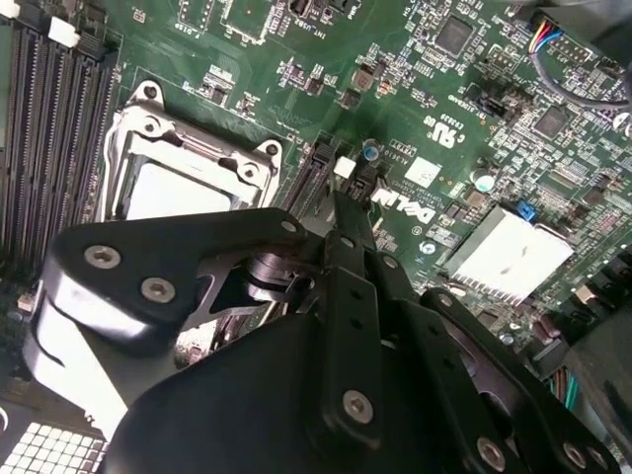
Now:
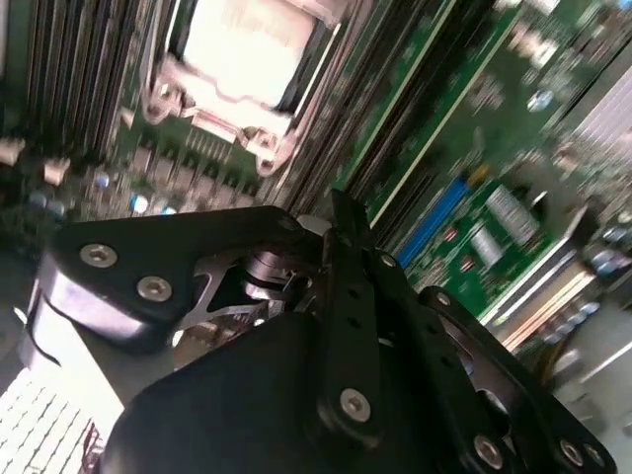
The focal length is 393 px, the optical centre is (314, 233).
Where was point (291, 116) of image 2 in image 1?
hidden
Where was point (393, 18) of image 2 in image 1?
[297, 194]
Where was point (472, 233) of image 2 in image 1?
hidden
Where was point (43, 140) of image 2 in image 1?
[17, 278]
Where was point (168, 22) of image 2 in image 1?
[113, 197]
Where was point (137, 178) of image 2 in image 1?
hidden
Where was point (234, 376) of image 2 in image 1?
on the gripper
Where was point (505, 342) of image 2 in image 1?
hidden
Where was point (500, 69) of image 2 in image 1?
[391, 226]
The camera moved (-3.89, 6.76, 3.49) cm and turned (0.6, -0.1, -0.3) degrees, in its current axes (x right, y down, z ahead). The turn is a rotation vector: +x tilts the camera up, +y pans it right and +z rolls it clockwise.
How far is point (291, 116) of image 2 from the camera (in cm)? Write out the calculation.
Match in image 1: hidden, so can't triangulate
Depth ~ 17.1 cm
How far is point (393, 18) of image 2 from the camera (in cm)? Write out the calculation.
Match in image 1: (297, 194)
Lens distortion: small
Without the rotation = (297, 194) rotated by (-0.6, 0.1, 0.3) degrees = (298, 198)
Parallax in y = 198 - 18 = 180 px
Pixels from centre = 198 - 233 = -35 px
Depth = (focal length * move down - pixels from centre * move ahead) / parallax = (393 * 6.76 - (-35) * 3.49) / 180 = (2656.68 - (-122.15)) / 180 = 2778.83 / 180 = 15.4 cm
